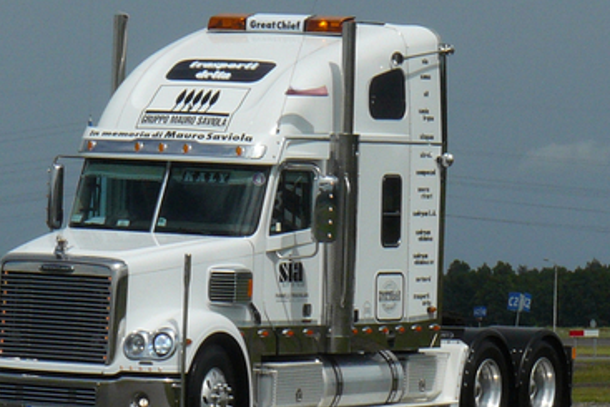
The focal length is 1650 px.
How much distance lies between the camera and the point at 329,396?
59.3 feet

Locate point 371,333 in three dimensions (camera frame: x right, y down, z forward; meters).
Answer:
(0.76, 1.48, 18.89)

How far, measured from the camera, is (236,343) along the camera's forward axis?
16588mm

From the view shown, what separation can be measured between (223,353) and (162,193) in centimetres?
202

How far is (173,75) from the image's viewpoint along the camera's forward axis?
60.3 ft

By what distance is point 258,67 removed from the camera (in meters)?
18.3

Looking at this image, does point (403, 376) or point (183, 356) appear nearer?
point (183, 356)

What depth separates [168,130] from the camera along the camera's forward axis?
17731 millimetres

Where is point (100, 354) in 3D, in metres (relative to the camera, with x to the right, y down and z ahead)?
(-1.97, 1.46, 15.81)

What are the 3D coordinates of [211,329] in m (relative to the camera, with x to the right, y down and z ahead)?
(-0.91, 1.24, 16.14)

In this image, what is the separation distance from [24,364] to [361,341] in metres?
4.32

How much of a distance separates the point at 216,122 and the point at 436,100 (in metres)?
3.42

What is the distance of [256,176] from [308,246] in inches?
42.5

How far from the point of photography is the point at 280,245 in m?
17.5

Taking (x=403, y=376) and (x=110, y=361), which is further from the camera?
(x=403, y=376)

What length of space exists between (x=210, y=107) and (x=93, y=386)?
144 inches

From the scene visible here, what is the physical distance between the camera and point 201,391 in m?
15.9

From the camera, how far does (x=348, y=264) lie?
721 inches

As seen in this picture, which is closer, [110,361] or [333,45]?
[110,361]

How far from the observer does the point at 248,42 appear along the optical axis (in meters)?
18.9

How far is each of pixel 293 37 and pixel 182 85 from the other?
163cm
